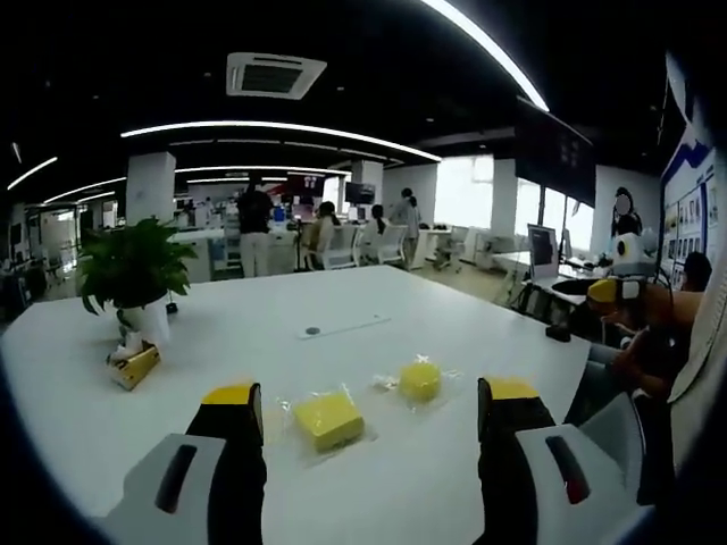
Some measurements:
how far away is point (248, 86) from the camera in this shot
Answer in feet. A rough figure will do. -> ~6 ft
Estimate how far from the lens point (294, 148) is. Answer in feet. A rough figure will do. -> ~18 ft
What's the camera depth reading for point (291, 150) in feet? A rough figure will do. -> ~18 ft
what depth is point (395, 231) at
Answer in feet. A rough figure will do. -> ~11 ft
Camera distance of the white table at (341, 307) in feet? A rough figure will do. -> ~3 ft
Guess how far point (467, 273) is from the lens. Answer in feet. A rough figure will do. -> ~16 ft
Compute the norm of the vector from point (248, 86) to the white table at (341, 307). Answer in feet. A rough figure will do. -> ~9 ft
